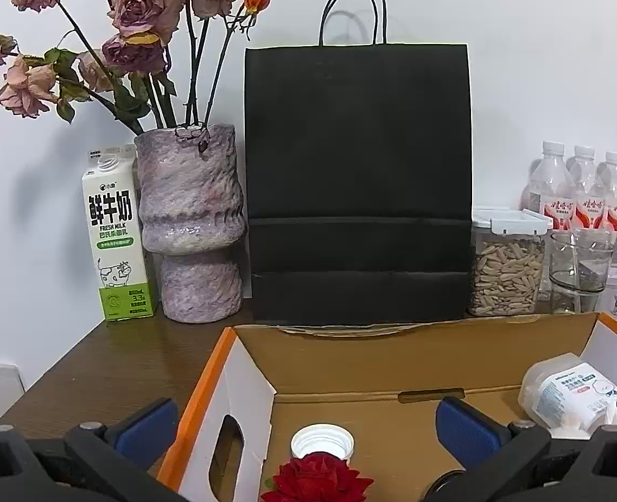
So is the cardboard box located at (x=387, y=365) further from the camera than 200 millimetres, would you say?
Yes.
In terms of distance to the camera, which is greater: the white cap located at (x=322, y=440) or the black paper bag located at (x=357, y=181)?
black paper bag
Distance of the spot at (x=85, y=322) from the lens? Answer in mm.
634
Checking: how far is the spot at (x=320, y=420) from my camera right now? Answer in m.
0.291
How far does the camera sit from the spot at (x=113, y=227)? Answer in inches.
19.0
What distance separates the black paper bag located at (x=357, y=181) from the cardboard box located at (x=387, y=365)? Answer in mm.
212
